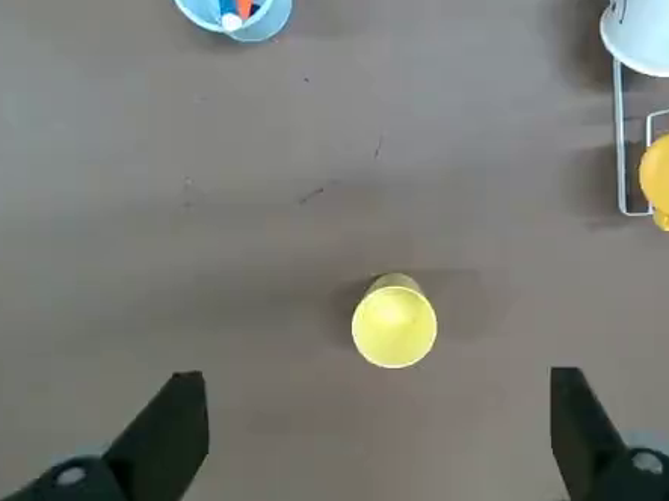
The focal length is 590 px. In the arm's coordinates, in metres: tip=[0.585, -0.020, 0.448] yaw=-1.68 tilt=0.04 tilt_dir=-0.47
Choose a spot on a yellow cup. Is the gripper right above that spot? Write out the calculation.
Yellow cup: pixel (394, 323)
Spot straight below the gripper: (402, 188)
Gap right in the picture ≈ -0.007 m
Gap up in the picture ≈ -0.126 m
Picture right, in the arm's axes = (cos(yaw), sin(yaw)) = (cos(-1.68), sin(-1.68)) = (-0.109, -0.994)
Picture up, in the arm's axes = (-sin(yaw), cos(yaw)) = (0.994, -0.109)
Move = gap right * picture right + gap up * picture up = -0.007 * (-0.109, -0.994) + (-0.126) * (0.994, -0.109) = (-0.124, 0.021) m
New position = tip + move = (0.585, -0.020) + (-0.124, 0.021) = (0.461, 0.001) m
Length of the move = sqrt((-0.124)^2 + 0.021^2) = 0.126 m
Lined up (within 0.02 m)? 0.126 >= 0.02, so no
